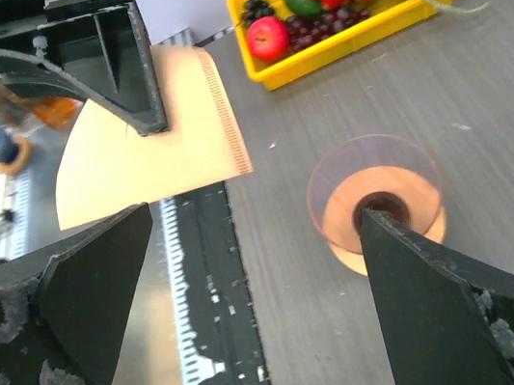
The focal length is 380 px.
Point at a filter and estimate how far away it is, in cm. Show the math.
Location: (378, 173)
Edges: (315, 226), (439, 171)
Size in pixels = sqrt((439 - 315)^2 + (226 - 171)^2) = 136 px
Actual size: about 13.7 cm
Distance = focal length * actual size / size in pixels = 380 * 13.7 / 136 = 38.3 cm
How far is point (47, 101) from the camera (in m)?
0.860
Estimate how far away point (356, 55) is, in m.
0.665
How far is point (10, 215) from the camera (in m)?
0.830
